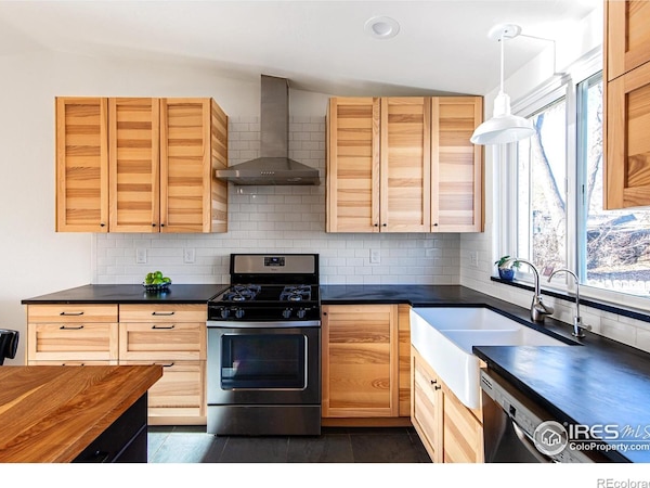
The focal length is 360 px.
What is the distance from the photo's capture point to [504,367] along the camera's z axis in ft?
3.90

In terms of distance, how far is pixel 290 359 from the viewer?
235cm

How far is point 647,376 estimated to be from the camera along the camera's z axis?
111 cm

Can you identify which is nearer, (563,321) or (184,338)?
(563,321)

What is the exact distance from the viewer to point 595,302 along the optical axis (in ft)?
5.32

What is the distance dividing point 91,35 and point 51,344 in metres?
2.18

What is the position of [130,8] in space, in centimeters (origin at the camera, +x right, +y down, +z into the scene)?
(-117, -142, 214)

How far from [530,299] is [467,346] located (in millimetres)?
516

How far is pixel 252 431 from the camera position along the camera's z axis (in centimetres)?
233

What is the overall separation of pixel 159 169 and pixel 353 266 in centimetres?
169

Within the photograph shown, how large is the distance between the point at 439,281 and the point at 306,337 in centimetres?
137

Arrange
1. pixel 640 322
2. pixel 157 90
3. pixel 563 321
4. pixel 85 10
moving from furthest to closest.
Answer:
pixel 157 90
pixel 85 10
pixel 563 321
pixel 640 322

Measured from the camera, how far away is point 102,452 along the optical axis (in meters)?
0.90

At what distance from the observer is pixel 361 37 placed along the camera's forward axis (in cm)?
217

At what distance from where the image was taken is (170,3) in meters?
2.07

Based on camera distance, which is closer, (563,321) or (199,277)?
(563,321)

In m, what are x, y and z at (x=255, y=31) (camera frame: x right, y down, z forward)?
(-0.44, -1.34, 2.27)

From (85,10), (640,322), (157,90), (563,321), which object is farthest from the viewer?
(157,90)

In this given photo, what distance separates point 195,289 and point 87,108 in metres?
1.53

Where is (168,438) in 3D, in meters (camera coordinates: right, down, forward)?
(-1.03, 1.28, 2.35)

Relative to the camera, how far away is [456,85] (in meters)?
2.62

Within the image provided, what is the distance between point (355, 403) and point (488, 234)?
1.53m

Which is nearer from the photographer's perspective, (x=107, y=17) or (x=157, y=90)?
(x=107, y=17)
